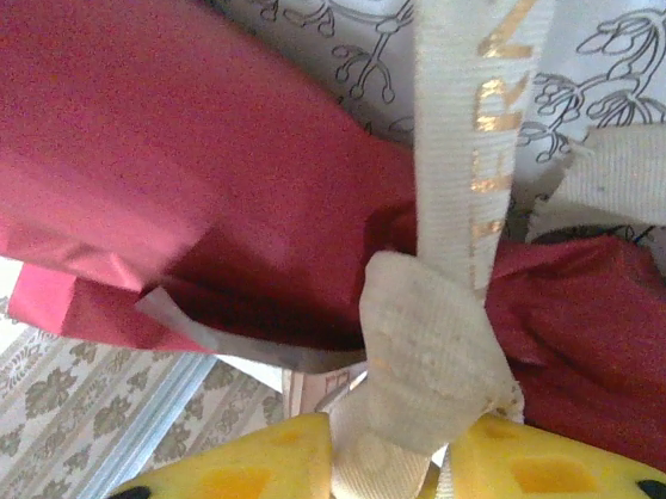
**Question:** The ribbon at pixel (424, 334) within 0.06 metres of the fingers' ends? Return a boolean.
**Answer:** true

